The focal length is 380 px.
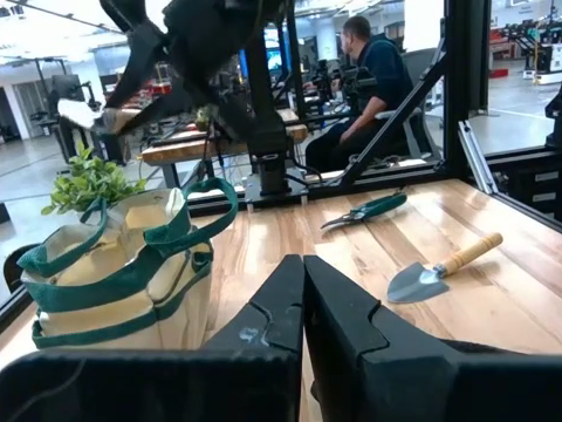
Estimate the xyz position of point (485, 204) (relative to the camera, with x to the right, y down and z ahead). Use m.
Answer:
(0.350, -0.011, 0.660)

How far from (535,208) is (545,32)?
13.764 feet

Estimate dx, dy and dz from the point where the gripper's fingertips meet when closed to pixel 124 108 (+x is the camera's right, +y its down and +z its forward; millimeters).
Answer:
(-150, -114, 233)

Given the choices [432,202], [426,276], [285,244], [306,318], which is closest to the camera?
[306,318]

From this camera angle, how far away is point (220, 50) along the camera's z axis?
0.337 metres

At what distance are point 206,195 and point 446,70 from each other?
563 mm

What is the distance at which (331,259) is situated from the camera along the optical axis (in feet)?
1.806

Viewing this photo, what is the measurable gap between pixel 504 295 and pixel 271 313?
438mm

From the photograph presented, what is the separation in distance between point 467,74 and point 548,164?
28.0 cm

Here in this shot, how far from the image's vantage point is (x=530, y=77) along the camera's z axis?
13.426 feet

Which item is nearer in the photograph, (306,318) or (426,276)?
(306,318)

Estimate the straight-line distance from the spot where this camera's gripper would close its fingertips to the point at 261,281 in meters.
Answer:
0.417

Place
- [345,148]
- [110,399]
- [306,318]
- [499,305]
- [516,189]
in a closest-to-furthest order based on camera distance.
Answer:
[110,399]
[306,318]
[499,305]
[516,189]
[345,148]

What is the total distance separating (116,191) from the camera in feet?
2.175

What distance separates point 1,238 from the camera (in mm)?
3346

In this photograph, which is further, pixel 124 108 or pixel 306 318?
pixel 124 108

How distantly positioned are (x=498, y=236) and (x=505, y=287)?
0.083m

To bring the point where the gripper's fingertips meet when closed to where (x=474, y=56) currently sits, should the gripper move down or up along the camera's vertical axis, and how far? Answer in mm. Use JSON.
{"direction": "up", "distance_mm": 318}

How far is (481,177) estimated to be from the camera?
0.727m

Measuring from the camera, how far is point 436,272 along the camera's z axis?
18.44 inches

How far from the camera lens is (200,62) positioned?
0.337 m

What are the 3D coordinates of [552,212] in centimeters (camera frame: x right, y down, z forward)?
(60.8, 0.4, 86.4)

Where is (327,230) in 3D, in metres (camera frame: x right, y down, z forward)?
(0.077, 0.033, 0.645)

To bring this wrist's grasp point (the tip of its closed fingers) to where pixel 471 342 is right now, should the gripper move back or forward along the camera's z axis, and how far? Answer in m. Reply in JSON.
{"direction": "forward", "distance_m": 0.246}

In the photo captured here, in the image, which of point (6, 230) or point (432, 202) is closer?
point (432, 202)

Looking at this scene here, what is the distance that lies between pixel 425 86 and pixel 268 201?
15.09 inches

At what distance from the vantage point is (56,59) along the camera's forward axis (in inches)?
158.47
